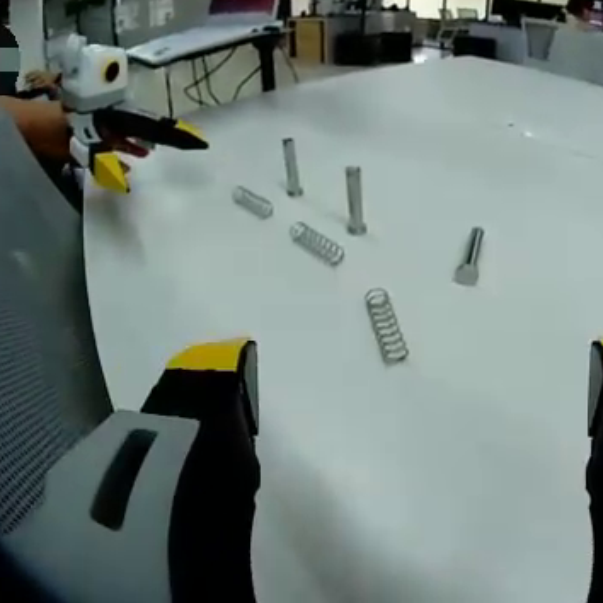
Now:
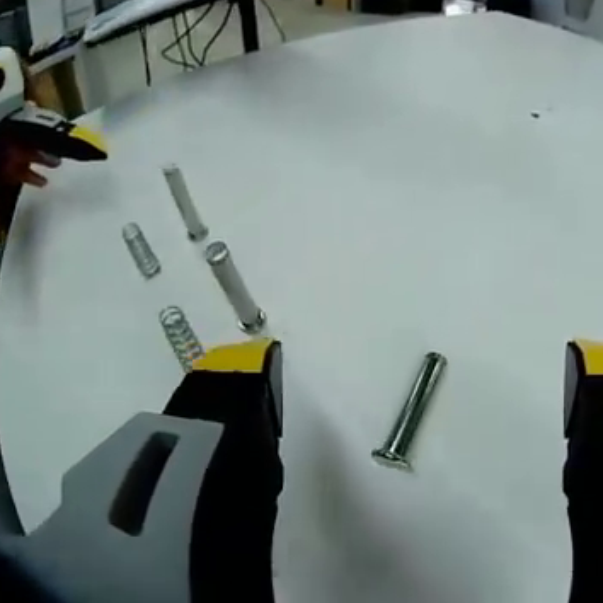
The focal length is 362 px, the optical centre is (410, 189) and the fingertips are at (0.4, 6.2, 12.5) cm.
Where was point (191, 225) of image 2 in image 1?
[291, 185]
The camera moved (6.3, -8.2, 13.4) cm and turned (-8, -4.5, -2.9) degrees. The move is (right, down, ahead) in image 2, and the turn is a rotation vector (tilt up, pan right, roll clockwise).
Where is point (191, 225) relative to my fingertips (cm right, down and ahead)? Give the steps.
Match in image 1: (291, 185)
Lens distortion: too large to triangulate
Estimated depth ≈ 21.5 cm
Right of the camera ≈ -15.0 cm
Down from the camera ≈ 2.5 cm
From the fingertips = (right, down, depth) - fingertips = (-15.0, 2.5, 21.5) - (0.4, 6.2, 12.5) = (-15.4, -3.7, 9.0) cm
Would the fingertips close on that exact spot? no
